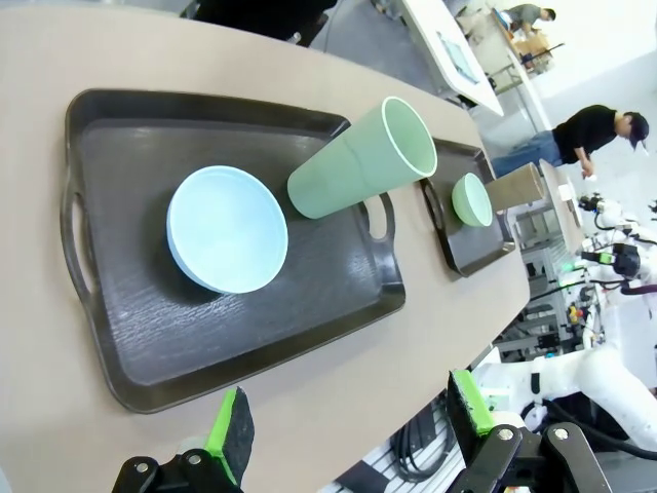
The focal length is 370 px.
Determine whether pixel [147, 173] is located at a distance greater than 10 centimetres from the camera. Answer: yes
Find which of pixel [388, 381] and pixel [86, 164] lies farther from the camera. Answer: pixel [388, 381]
I'm wondering how far pixel [86, 164] is from pixel [147, 173]. Answer: 6.3 centimetres
checking depth order, pixel [197, 153] or pixel [39, 90] nearer the camera? Answer: pixel [39, 90]
Could you estimate how far pixel [607, 45] is from the camera? Answer: 298.0 centimetres
What's the z-distance of pixel [112, 479] from the camera? Answer: 22.9 centimetres
